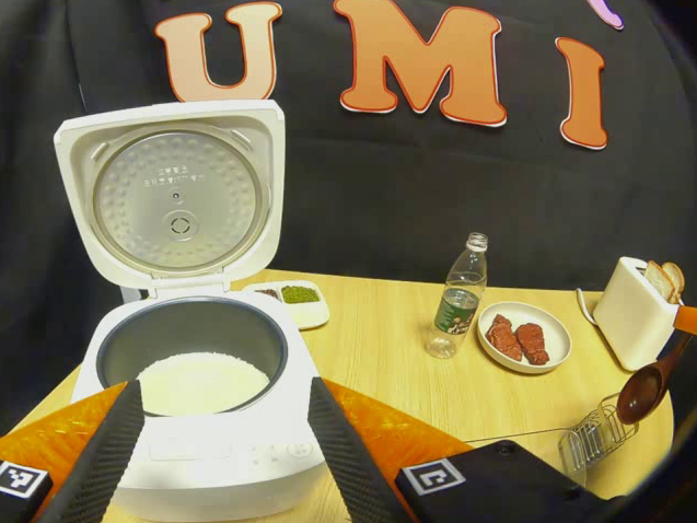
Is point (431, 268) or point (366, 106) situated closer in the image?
point (366, 106)

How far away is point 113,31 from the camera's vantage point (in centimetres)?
59.8

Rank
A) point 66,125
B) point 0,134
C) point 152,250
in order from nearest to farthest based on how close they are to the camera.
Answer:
point 66,125, point 152,250, point 0,134

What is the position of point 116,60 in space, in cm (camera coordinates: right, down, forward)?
(-57.1, -64.2, 64.9)

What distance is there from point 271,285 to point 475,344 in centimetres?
42.8

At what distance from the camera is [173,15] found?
585 mm

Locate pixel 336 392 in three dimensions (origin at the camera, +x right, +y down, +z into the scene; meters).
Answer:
(-0.001, 0.061, 0.137)

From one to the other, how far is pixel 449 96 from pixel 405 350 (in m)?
0.53

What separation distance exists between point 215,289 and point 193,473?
289mm

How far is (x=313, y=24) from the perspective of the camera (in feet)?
1.89

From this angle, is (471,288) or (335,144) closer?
(471,288)

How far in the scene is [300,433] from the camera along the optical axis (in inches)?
9.14

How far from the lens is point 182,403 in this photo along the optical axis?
0.35 meters

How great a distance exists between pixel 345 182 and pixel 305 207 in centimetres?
11.4

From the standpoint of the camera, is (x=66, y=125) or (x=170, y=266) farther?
(x=170, y=266)

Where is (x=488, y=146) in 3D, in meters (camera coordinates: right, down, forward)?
(0.300, -0.244, 0.632)

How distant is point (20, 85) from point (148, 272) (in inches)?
27.66

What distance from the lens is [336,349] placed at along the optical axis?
0.56 meters

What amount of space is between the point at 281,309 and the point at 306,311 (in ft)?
0.74

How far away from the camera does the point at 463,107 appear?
0.61 metres

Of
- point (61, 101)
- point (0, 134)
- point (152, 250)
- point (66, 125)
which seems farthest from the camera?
point (61, 101)

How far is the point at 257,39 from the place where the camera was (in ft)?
1.99

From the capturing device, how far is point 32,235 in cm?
58.7
